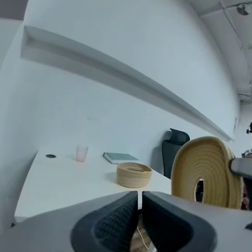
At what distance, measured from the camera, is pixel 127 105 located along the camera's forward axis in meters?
1.044

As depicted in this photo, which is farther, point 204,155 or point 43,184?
point 43,184

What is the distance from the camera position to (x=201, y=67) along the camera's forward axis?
141.5 cm

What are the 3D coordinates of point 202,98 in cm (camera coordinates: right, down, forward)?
(109.9, -41.2, 147.6)

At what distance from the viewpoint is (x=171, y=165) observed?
1183mm

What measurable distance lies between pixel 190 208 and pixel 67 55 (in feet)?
3.297

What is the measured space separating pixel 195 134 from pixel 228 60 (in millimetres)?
2276

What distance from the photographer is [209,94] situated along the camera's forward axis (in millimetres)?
1605

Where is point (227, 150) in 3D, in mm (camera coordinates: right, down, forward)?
(160, 38, 142)

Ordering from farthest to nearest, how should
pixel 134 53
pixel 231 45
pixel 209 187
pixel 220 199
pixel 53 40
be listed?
pixel 231 45 → pixel 134 53 → pixel 53 40 → pixel 209 187 → pixel 220 199

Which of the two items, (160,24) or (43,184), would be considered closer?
(43,184)

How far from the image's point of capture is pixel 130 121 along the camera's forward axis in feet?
3.546

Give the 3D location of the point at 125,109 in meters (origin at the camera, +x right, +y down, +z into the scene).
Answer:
(-0.008, -0.146, 1.035)

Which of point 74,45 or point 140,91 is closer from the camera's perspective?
point 74,45

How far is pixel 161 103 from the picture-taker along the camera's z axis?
126.4 centimetres

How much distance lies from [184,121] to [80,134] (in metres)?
1.358

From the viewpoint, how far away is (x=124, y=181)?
20.95 inches

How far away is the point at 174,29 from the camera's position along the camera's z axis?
1.046 metres

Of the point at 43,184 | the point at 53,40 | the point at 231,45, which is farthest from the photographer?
the point at 231,45

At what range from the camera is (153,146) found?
127.0cm

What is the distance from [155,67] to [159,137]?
0.751 meters

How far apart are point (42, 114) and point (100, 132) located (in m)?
0.441

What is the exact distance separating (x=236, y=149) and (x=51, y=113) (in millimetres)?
5382
